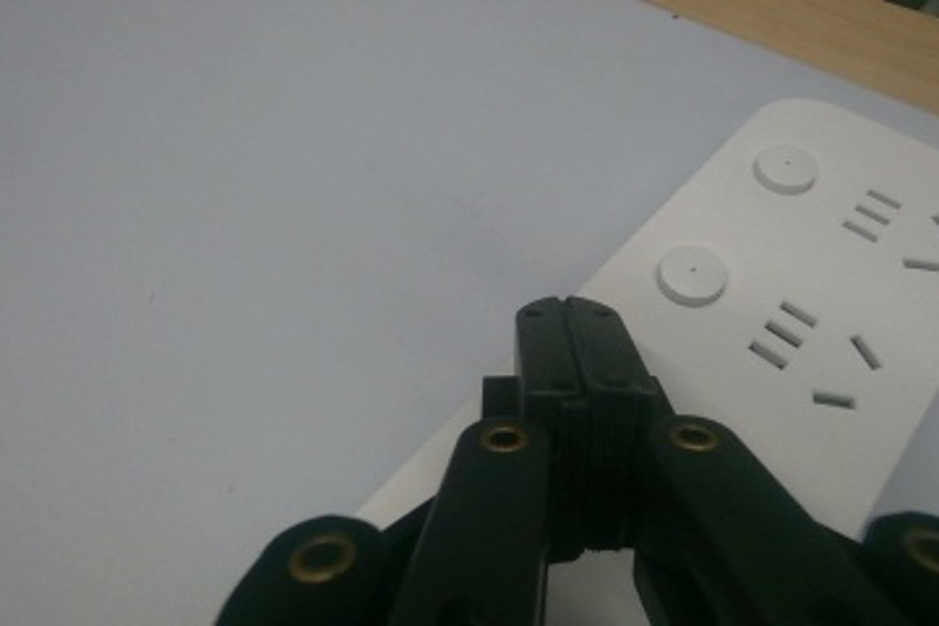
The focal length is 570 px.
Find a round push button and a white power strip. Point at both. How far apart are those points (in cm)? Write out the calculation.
Round push button: at (692, 275), depth ≈ 12.3 cm
White power strip: at (901, 379), depth ≈ 11.1 cm
Difference in the image plane ≈ 4.3 cm
Depth difference = 12.3 - 11.1 = 1.2 cm
Straight-line distance = √(difference in the image plane² + depth difference²) = √(4.3² + 1.2²) = 4.5 cm
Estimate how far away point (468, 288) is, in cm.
16.4
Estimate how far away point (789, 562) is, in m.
0.051
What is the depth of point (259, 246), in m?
0.175
